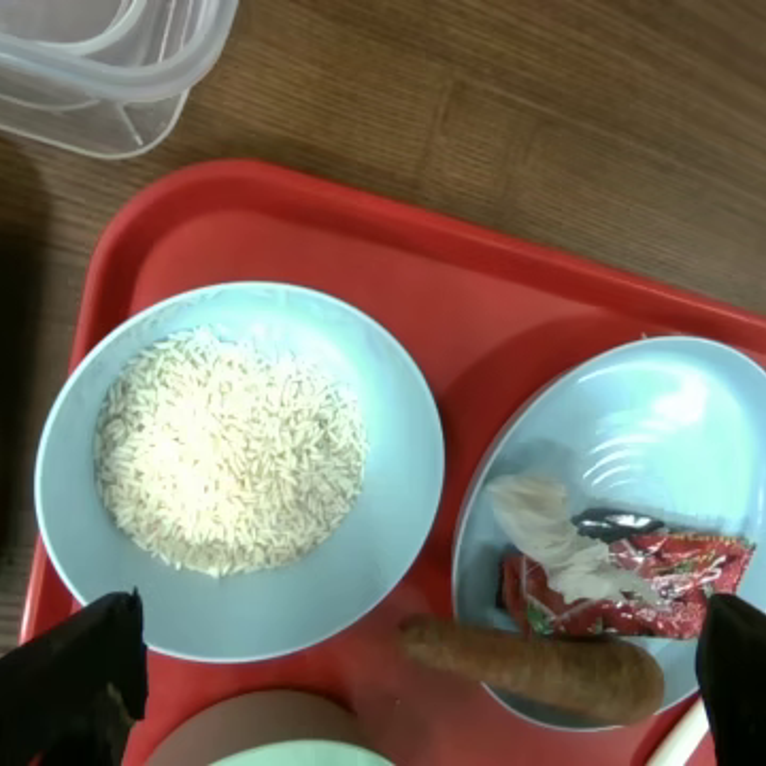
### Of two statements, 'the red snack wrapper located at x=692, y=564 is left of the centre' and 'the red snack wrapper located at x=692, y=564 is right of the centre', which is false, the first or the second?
The first

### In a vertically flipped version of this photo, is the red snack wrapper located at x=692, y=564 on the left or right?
Right

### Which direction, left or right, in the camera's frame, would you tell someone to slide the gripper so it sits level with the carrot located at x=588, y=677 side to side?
Right

